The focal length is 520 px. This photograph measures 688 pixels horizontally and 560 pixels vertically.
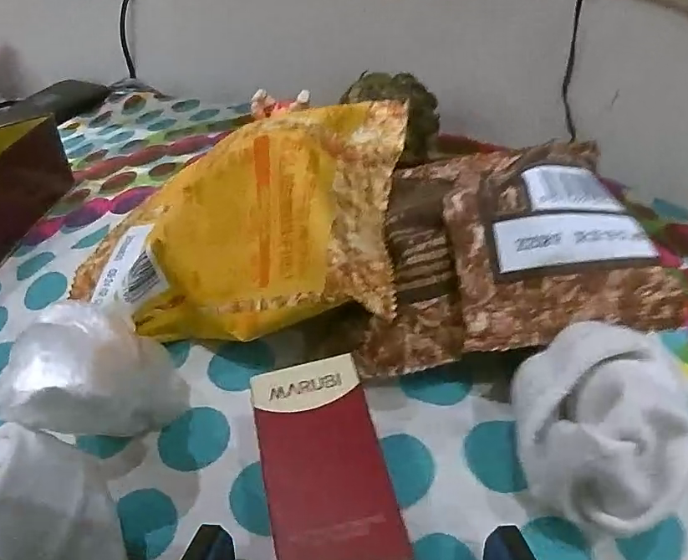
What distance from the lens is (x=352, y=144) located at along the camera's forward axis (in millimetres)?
178

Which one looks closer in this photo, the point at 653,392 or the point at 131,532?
the point at 653,392

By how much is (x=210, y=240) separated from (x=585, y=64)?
0.229 m

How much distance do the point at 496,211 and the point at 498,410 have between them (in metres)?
0.061

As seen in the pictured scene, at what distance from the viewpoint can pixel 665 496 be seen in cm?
9.2

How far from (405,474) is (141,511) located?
0.258ft

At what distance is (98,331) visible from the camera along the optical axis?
0.111 m

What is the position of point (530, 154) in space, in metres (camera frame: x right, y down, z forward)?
(0.062, -0.045, 0.166)

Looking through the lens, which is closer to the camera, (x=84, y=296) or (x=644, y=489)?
(x=644, y=489)

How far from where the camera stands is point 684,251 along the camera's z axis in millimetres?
220

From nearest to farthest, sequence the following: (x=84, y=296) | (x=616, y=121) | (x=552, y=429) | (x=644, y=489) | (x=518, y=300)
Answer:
(x=644, y=489) < (x=552, y=429) < (x=518, y=300) < (x=84, y=296) < (x=616, y=121)

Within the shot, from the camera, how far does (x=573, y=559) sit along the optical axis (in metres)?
0.111

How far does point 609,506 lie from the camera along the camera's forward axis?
9.9cm

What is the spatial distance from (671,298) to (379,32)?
26.2 centimetres

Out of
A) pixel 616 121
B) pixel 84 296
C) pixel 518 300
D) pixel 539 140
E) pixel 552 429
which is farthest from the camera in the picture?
pixel 539 140

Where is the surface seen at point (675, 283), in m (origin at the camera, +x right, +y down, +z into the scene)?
(0.095, -0.004, 0.127)

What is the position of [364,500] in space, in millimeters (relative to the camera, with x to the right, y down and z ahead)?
(4, 46, 102)

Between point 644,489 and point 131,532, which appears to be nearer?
point 644,489

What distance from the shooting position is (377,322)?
0.156 meters

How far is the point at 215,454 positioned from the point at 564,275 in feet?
0.382

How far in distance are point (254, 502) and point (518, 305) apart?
0.310 ft

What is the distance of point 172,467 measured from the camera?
14.3 cm

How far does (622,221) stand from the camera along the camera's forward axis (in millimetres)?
138
